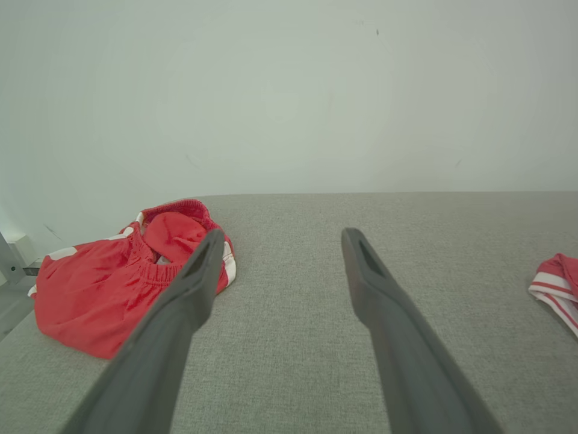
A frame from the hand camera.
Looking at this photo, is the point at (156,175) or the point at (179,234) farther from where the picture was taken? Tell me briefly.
The more distant is the point at (156,175).
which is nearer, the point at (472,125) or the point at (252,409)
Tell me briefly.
The point at (252,409), by the look of it.
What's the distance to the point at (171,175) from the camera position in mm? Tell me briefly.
686 millimetres, roughly.
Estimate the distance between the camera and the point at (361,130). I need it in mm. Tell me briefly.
Close to 604 millimetres.
